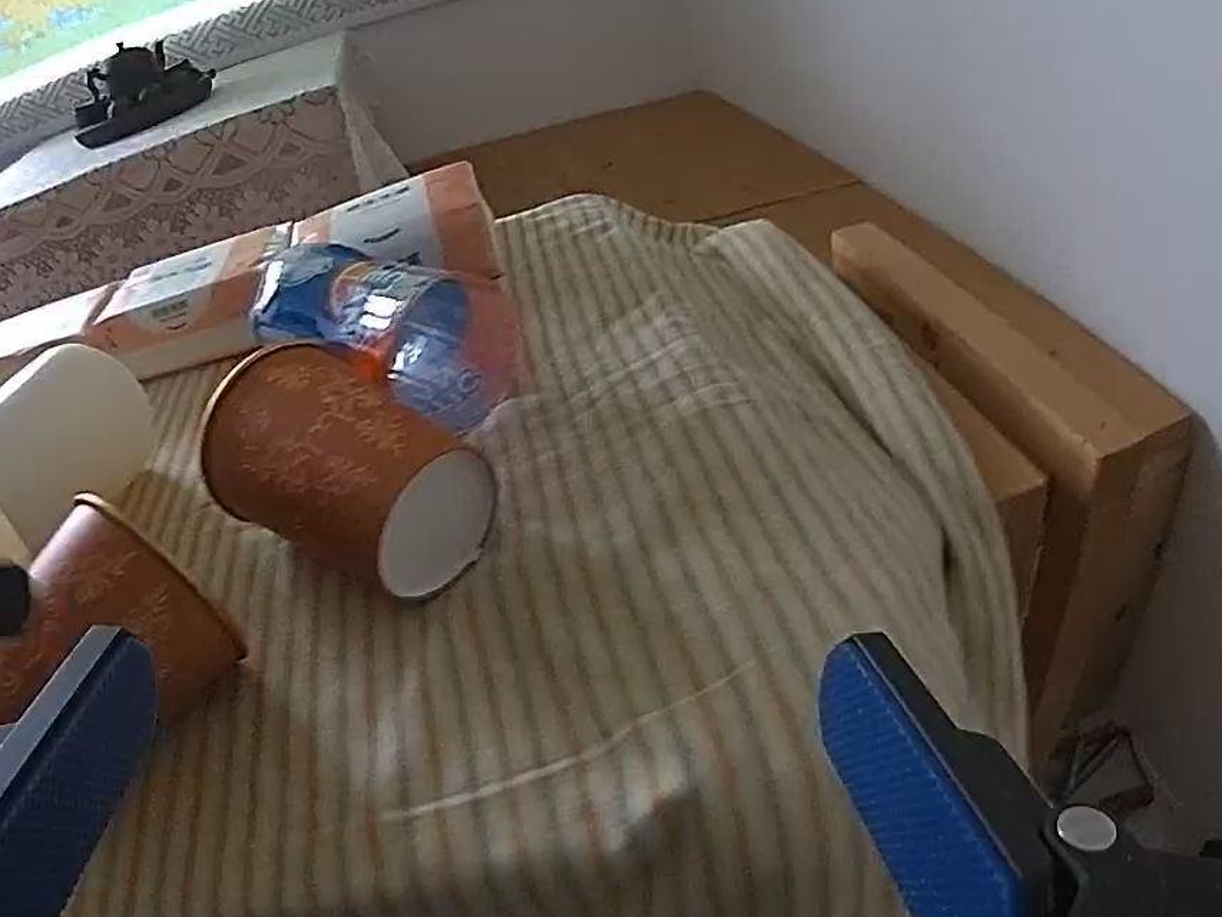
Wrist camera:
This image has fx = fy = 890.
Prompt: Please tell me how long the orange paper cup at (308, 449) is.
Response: About 104 millimeters

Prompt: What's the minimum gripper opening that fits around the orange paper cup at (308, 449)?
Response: About 56 millimeters

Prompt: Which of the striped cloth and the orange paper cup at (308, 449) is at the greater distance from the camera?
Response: The orange paper cup

